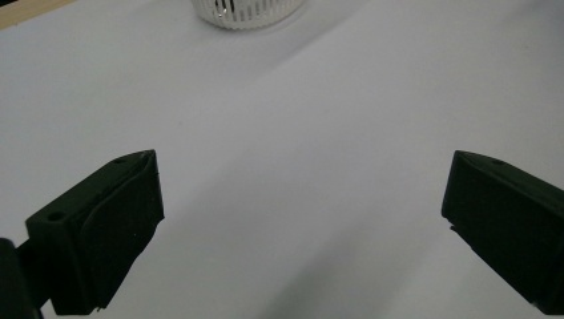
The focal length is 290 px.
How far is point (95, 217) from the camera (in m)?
0.06
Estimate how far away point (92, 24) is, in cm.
28.6
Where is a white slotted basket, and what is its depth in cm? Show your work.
Position in the image: (232, 13)
Endpoints: (198, 14), (289, 14)
Size in the image = 289 - 198 = 91 px
Real size ≈ 8.7 cm
Distance from the camera = focal length * real size / size in the image = 290 * 8.7 / 91 = 27.7 cm
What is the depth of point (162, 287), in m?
0.15
